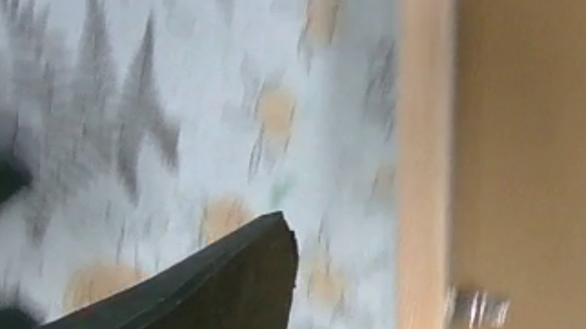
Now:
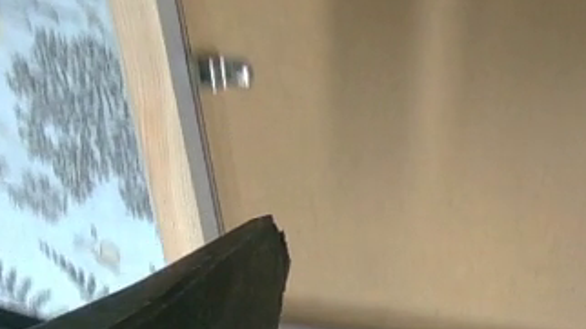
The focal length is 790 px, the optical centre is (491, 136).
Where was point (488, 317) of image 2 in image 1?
out of view
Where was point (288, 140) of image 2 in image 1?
out of view
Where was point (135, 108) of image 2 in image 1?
out of view
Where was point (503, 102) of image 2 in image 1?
out of view
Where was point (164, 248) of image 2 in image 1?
out of view
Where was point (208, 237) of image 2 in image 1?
out of view
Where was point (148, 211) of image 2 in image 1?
out of view
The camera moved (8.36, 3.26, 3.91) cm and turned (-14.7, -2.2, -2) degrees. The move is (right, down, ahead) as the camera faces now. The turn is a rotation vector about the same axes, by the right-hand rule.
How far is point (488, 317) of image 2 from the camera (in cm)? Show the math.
Same point in image 1: out of view, so can't triangulate
Depth by eye ≈ 24.4 cm
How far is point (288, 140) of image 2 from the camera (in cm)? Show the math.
Same point in image 1: out of view, so can't triangulate
Depth by eye ≈ 23.1 cm
